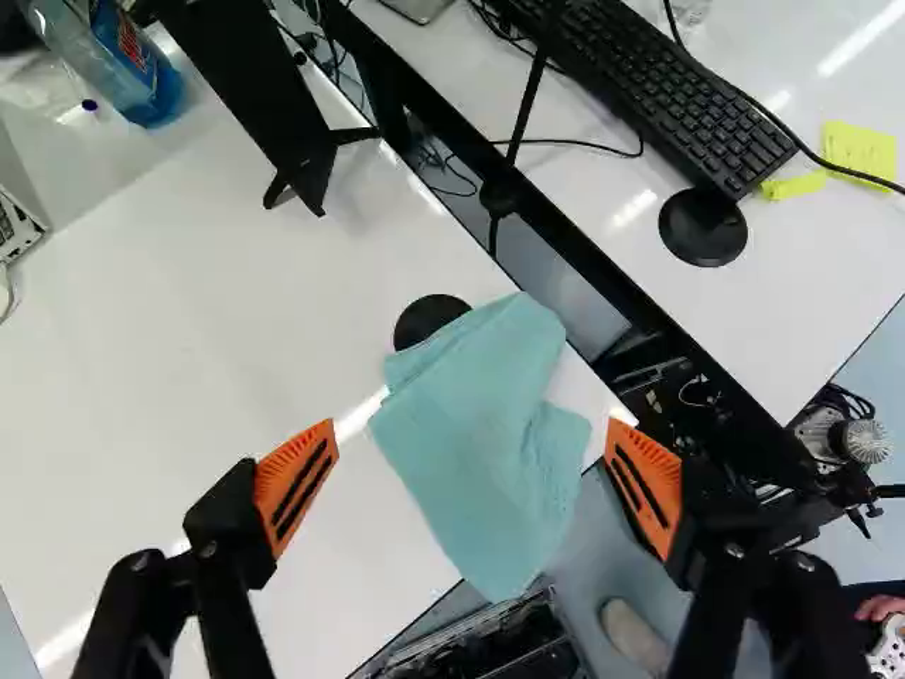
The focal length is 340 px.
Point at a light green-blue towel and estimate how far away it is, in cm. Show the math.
Pixel: (488, 425)
Opposite edges: (438, 330), (559, 545)
Apparent span = √((559 − 438)² + (545 − 330)²) = 247 px
Actual span ≈ 21.8 cm
Distance = focal length × actual span / apparent span = 340 × 21.8 / 247 = 30.0 cm
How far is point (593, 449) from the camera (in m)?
0.31
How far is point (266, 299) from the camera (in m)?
0.35
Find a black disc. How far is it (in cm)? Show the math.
Pixel: (430, 321)
Opposite edges: (393, 337), (455, 297)
Apparent span = √((455 − 393)² + (337 − 297)²) = 74 px
Actual span ≈ 7.4 cm
Distance = focal length × actual span / apparent span = 340 × 7.4 / 74 = 34.0 cm
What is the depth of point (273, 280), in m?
0.36
